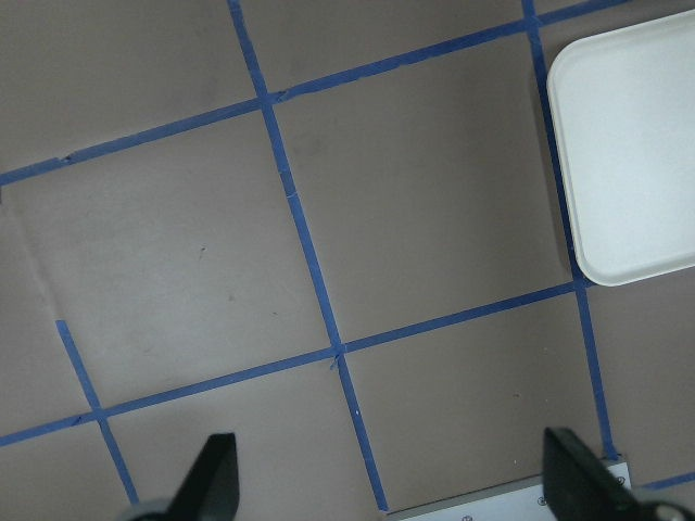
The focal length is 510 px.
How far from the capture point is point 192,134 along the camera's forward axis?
445mm

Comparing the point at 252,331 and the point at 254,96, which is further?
the point at 252,331

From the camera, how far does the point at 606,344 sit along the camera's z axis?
49.6cm

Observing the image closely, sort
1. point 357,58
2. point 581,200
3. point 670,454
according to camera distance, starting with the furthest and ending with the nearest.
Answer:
point 670,454 → point 581,200 → point 357,58

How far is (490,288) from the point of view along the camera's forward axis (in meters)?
0.481

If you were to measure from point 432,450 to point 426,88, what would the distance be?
0.355 metres

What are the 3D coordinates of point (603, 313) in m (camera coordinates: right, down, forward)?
(0.246, 0.051, 0.489)

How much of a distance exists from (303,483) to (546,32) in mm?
488

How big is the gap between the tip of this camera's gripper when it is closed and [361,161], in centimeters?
32.8

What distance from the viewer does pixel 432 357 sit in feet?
1.626

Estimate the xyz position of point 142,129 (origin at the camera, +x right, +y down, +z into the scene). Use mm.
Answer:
(-182, -115, 443)

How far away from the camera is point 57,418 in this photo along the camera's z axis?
1.645 ft

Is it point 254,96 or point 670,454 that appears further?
point 670,454

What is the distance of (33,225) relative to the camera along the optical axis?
45.9 centimetres

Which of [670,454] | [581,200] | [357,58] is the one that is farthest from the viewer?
[670,454]

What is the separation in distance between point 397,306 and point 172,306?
21.4 centimetres

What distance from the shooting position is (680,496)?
53.6 centimetres

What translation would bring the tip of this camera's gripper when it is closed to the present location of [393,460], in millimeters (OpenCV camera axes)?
(33, 148, 359)

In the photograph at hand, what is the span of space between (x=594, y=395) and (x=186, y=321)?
16.17 inches

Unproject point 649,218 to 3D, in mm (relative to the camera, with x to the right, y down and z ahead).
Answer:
(279, -39, 468)

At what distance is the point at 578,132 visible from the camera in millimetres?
450

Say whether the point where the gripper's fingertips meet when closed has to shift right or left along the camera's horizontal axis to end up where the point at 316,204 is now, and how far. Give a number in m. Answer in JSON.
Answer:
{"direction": "left", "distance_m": 0.042}

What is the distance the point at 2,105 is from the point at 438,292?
42.2cm

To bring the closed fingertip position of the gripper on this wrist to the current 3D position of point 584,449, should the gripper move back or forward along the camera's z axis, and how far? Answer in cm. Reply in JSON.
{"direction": "back", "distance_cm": 3.1}

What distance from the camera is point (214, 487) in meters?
0.121

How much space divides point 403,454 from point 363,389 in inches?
3.31
